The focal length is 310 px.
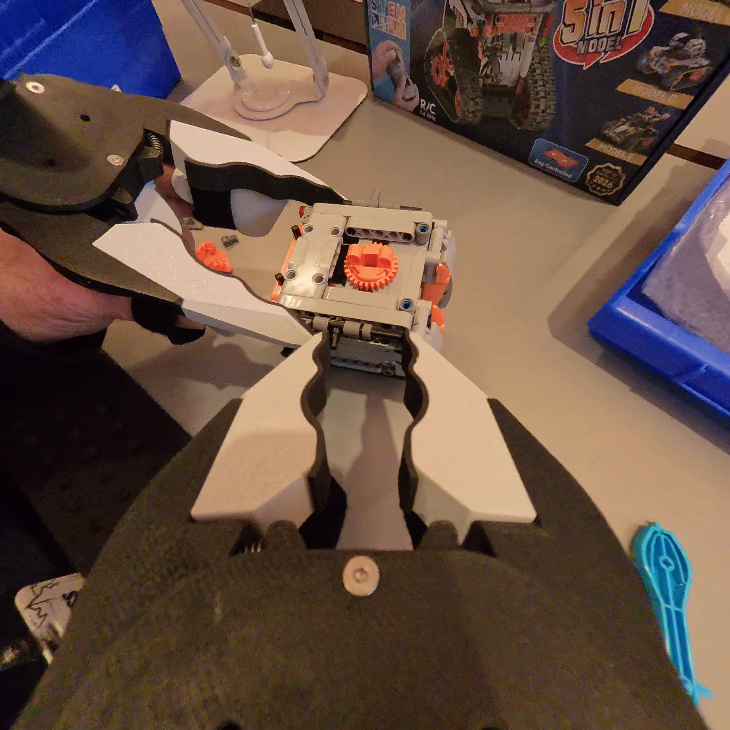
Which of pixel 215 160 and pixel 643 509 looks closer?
pixel 215 160

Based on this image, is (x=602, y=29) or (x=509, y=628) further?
(x=602, y=29)

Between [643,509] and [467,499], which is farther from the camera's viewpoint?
[643,509]

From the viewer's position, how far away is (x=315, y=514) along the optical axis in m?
0.213

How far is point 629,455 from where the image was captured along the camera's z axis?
0.212 m

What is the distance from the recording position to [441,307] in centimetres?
20.1

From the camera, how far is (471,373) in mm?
244

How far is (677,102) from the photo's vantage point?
218 mm

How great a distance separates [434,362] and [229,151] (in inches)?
6.22

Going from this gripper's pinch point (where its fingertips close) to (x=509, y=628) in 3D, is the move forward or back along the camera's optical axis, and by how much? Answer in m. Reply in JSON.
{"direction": "back", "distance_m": 0.108}

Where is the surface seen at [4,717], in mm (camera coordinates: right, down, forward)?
(-166, 163, 141)

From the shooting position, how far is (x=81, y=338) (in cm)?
22.0

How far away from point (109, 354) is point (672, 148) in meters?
0.588

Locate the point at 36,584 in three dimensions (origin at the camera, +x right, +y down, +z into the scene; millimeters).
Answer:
(-191, 128, 178)

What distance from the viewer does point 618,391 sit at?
22.9 cm

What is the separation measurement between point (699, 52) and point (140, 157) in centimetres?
33.9

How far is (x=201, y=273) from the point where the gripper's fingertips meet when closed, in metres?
0.080

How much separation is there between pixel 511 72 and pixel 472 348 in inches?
9.82

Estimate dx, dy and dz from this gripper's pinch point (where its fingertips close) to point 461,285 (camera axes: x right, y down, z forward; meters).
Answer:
(0.087, -0.057, 0.123)

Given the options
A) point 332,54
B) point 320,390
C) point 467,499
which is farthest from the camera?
point 332,54

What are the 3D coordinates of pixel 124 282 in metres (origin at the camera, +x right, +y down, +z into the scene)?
(-0.098, -0.033, 0.124)

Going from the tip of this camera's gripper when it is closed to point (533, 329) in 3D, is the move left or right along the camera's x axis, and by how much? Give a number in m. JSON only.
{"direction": "right", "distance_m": 0.139}

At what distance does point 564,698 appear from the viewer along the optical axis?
3.8 cm

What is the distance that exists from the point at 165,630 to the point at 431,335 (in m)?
0.154

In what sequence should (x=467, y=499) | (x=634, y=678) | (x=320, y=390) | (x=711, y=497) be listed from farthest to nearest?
(x=711, y=497) > (x=320, y=390) > (x=467, y=499) > (x=634, y=678)

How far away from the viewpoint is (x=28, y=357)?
25.7 cm

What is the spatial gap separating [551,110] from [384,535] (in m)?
0.378
